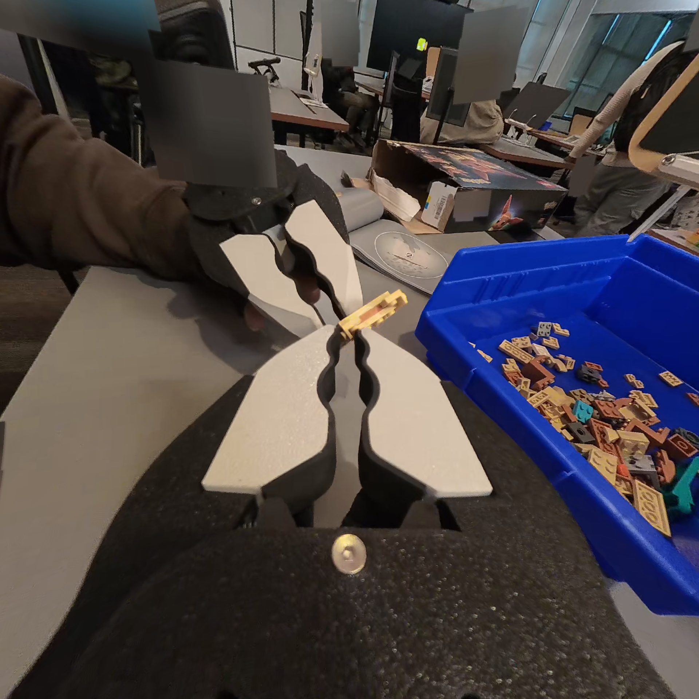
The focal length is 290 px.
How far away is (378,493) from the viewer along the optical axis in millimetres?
74

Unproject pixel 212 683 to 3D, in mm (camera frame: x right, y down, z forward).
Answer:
(-17, 42, 37)

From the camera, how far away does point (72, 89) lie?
1.932 m

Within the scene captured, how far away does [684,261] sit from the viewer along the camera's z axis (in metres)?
0.299

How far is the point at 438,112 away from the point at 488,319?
6.800 feet

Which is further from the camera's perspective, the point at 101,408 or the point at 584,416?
the point at 584,416

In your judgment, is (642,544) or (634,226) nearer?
(642,544)

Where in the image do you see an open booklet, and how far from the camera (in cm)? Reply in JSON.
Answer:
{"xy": [401, 253], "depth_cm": 40.4}

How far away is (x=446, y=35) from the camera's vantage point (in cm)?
455.9

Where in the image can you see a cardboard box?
(473, 181)

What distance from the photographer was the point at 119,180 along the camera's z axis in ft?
0.836

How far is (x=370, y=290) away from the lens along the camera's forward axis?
0.343 meters

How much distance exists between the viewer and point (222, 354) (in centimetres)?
23.9

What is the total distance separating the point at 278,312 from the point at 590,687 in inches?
6.07

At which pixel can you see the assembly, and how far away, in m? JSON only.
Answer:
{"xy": [372, 314], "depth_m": 0.151}

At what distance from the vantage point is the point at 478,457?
0.072 meters

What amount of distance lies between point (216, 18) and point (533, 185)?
59.3 cm

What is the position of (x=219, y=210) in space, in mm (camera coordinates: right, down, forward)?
(-78, -84, 177)

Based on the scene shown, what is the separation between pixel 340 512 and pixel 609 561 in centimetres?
14.1
